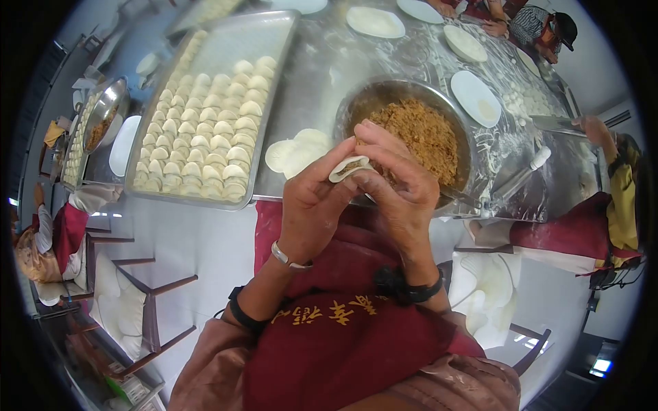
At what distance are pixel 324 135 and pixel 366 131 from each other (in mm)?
214

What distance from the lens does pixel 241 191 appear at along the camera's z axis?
1.234ft

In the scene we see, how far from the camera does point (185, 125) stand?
373 mm

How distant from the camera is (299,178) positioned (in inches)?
8.07

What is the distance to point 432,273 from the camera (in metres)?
0.26

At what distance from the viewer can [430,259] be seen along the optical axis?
0.24 m

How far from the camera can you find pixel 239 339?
0.718ft

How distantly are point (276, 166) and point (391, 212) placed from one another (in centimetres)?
26.6

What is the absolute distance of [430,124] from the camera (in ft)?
1.12

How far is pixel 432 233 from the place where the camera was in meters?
1.17

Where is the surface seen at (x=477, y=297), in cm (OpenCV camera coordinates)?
(45.7, 29.1, 49.1)

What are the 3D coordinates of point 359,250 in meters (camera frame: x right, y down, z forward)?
(0.053, 0.088, 0.390)

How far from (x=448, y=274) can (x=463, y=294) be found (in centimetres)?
10.5

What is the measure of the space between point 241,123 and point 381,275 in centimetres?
38.9

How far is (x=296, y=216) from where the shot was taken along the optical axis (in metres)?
0.20

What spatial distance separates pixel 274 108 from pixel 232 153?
127 millimetres

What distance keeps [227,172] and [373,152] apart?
296 millimetres

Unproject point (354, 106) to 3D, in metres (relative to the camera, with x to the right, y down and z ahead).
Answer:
(0.045, -0.182, 0.363)
